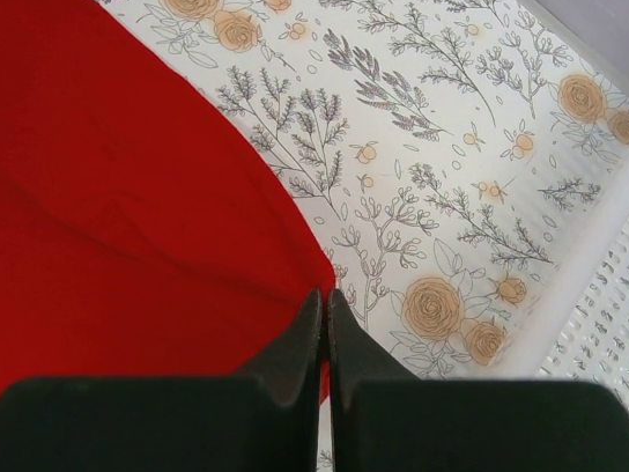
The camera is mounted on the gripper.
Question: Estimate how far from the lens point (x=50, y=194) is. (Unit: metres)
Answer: 0.250

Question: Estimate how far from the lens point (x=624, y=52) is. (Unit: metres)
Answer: 0.346

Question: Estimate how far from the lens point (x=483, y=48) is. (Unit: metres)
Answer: 0.330

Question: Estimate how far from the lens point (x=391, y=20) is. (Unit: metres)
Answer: 0.325

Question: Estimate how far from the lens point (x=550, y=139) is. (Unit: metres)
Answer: 0.320

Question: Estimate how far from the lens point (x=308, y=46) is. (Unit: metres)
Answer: 0.310

